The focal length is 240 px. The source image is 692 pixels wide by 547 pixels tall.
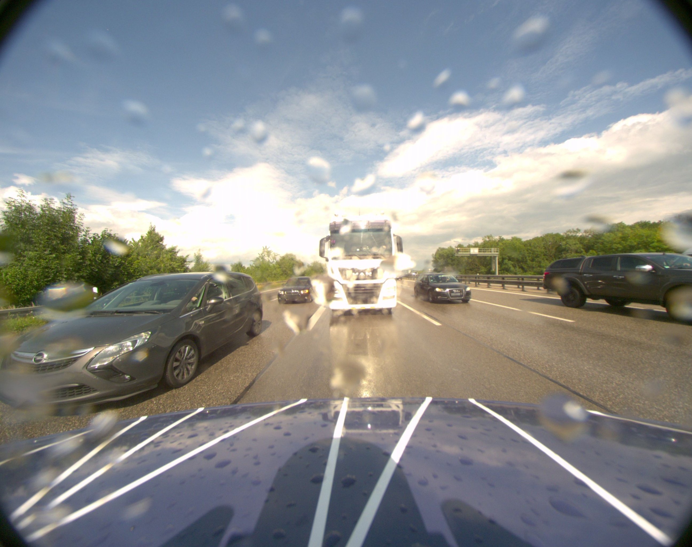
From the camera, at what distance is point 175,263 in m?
22.1

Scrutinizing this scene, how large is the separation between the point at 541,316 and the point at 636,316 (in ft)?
8.66

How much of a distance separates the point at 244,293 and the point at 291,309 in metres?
5.61

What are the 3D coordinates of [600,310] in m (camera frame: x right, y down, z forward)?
(9.12, 1.23, 8.77)

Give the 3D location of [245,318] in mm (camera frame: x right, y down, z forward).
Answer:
(-2334, 956, 5558)

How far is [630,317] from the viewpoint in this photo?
7.41 meters

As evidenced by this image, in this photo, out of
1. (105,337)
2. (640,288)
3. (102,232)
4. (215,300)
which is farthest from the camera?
(102,232)

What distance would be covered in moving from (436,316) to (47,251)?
56.7 ft

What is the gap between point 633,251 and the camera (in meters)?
35.2

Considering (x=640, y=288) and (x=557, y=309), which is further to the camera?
(x=557, y=309)

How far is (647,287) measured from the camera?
6562 mm

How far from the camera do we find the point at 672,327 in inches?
240

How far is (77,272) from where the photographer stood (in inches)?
469

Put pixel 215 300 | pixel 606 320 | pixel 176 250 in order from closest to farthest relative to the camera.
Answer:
pixel 215 300, pixel 606 320, pixel 176 250

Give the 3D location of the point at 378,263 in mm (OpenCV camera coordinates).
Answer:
(1148, -455, 8934)

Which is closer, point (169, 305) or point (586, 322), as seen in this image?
point (169, 305)

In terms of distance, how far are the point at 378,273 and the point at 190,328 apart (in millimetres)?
5910

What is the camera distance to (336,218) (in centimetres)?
879

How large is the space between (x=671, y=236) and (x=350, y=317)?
50.8 meters

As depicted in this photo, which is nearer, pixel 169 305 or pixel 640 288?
pixel 169 305

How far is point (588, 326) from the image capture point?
256 inches

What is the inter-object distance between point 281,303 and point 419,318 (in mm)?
7451

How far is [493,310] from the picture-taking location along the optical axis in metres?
9.49
